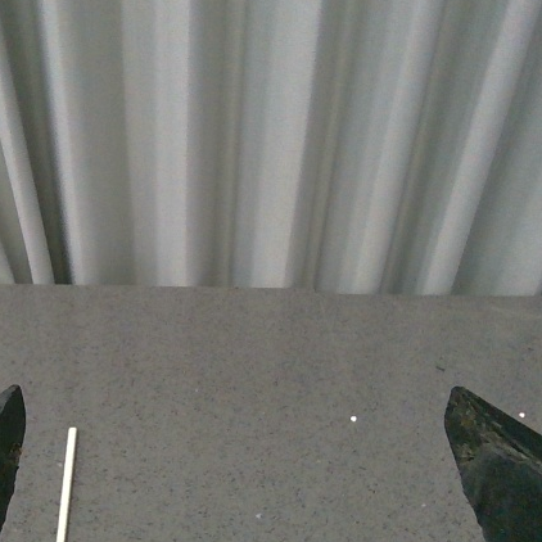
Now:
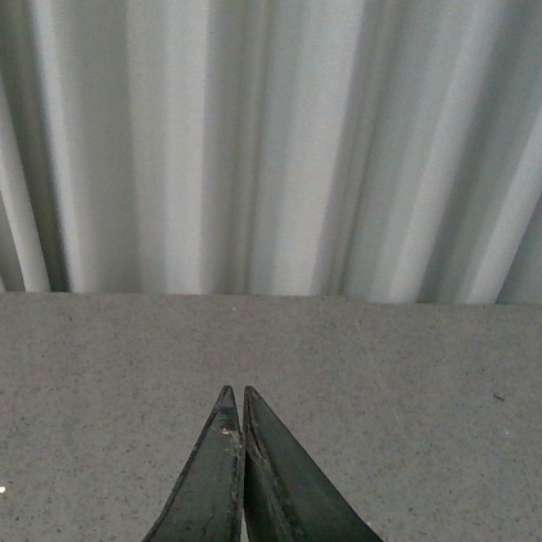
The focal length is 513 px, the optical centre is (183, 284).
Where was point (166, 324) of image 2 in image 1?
[155, 310]
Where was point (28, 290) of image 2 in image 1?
[35, 283]
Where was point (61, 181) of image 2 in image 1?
[65, 185]
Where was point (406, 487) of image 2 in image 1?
[352, 435]
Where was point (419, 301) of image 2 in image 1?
[380, 292]
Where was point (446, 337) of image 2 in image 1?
[401, 321]
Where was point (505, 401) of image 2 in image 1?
[445, 371]
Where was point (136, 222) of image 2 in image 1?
[131, 223]
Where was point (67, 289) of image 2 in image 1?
[69, 282]
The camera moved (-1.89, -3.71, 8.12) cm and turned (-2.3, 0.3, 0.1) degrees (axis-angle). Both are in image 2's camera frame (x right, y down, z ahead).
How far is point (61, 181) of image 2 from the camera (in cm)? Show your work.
Match in image 1: (65, 185)
Lens distortion: small
Corrected for the turn = (65, 185) rotated by (2.3, -0.3, -0.1) degrees = (61, 164)
Shift in y = 164 - 181 = -17 px
Pixels from centre = 164 - 284 = -120 px
Depth = (focal length × move down - pixels from centre × move ahead) / shift = (513 × (-3.71) - (-120) × 8.12) / (-17) = (-1903.23 - (-974.4)) / (-17) = -928.83 / (-17) = 54.6 cm
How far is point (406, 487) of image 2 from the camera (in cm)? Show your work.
Match in image 1: (352, 435)
Lens distortion: small
Corrected for the turn = (352, 435) rotated by (2.3, -0.3, -0.1) degrees = (347, 412)
Shift in y = 412 - 487 = -75 px
Pixels from centre = 412 - 284 = 128 px
Depth = (focal length × move down - pixels from centre × move ahead) / shift = (513 × (-3.71) - 128 × 8.12) / (-75) = (-1903.23 - 1039.36) / (-75) = -2942.59 / (-75) = 39.2 cm
